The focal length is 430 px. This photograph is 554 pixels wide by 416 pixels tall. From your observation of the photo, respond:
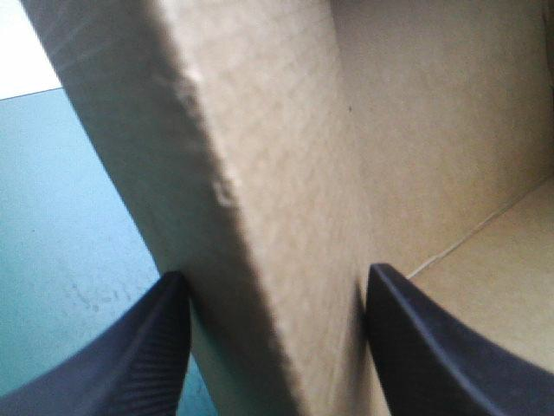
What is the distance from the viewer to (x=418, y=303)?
9.3 cm

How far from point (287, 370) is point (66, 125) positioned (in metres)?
0.49

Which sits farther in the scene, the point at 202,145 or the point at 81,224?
the point at 81,224

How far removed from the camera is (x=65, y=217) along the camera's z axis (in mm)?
431

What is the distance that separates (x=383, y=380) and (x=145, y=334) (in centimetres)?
6.0

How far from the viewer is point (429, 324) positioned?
85 mm

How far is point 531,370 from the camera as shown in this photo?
0.07 meters

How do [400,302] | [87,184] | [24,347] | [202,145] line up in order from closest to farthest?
[202,145], [400,302], [24,347], [87,184]

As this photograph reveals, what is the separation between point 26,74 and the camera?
0.55m

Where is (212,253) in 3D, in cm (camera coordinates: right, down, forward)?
(-1.2, 1.3, 8.5)

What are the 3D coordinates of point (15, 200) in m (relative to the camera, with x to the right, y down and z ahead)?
(-0.256, 0.014, 0.429)

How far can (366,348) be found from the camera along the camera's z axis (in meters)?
0.14

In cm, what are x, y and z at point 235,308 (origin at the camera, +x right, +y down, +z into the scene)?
(-0.8, 2.5, 8.9)

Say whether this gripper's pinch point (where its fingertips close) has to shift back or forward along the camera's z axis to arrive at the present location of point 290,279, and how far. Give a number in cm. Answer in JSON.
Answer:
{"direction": "back", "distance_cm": 3.7}

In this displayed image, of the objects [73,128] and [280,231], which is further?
[73,128]

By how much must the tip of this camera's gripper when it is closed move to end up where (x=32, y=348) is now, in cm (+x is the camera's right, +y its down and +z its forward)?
(-20.3, 10.4, 24.1)

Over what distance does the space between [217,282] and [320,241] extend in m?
0.03

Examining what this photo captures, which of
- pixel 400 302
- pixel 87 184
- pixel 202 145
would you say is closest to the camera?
pixel 202 145

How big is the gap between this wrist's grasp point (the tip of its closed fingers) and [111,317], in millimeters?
320

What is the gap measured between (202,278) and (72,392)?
3.8 centimetres

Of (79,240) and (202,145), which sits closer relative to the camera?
(202,145)

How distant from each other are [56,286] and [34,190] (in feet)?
0.36

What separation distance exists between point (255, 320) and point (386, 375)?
0.138ft

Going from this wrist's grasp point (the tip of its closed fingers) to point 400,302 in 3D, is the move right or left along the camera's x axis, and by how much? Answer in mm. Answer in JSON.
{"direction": "right", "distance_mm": 26}

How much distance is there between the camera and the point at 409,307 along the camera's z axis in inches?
3.59

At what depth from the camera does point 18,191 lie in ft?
1.43

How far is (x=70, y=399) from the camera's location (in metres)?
0.06
